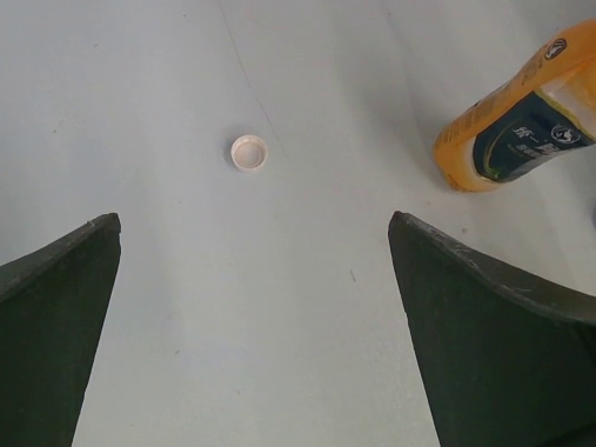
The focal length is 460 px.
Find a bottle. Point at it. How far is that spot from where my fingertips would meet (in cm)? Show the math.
Where the fingertips would meet: at (254, 225), depth ≈ 14.9 cm
Bottle: at (568, 99), depth ≈ 25.2 cm
Ahead = object depth − fingertip depth = 25.2 − 14.9 = 10.3 cm
Right of the fingertips ≈ 17.3 cm
Down from the fingertips ≈ -5.7 cm
Straight-line distance = √(ahead² + right² + down²) = √(10.3² + 17.3² + (-5.7)²) = 20.9 cm
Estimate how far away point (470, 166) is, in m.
0.358
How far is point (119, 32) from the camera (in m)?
0.438
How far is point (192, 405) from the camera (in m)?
0.349
